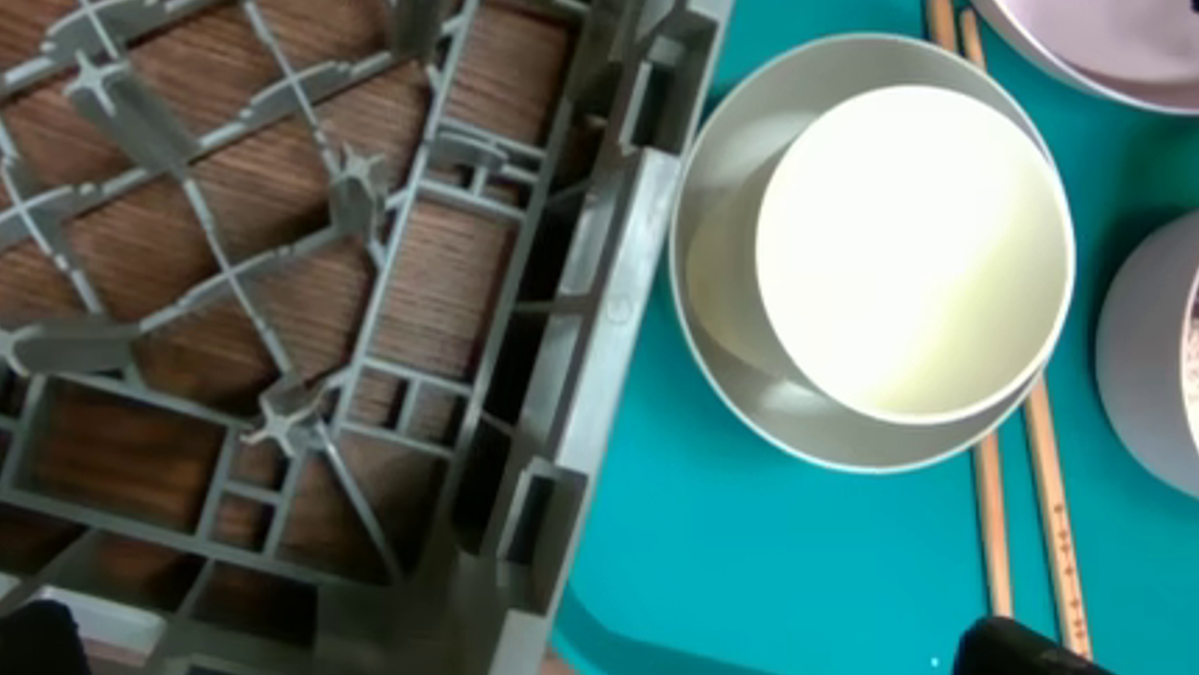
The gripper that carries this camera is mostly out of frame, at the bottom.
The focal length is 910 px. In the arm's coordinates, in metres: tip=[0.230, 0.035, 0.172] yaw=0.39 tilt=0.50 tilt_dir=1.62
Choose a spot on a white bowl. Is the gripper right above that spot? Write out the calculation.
White bowl: at (896, 246)
Where the gripper would land: (411, 455)
Gap right in the picture ≈ 0.104 m
Gap up in the picture ≈ 0.056 m
Picture right, in the arm's axes = (cos(yaw), sin(yaw)) = (cos(0.39), sin(0.39)) = (0.925, 0.380)
Picture up, in the arm's axes = (-sin(yaw), cos(yaw)) = (-0.380, 0.925)
Move = gap right × picture right + gap up × picture up = 0.104 × (0.925, 0.380) + 0.056 × (-0.380, 0.925) = (0.075, 0.091) m
Goal = tip + move = (0.230, 0.035) + (0.075, 0.091) = (0.305, 0.126) m
Distance to move = √(0.075² + 0.091²) = 0.118 m
Lined up (within 0.02 m)? 0.118 ≥ 0.02, so no
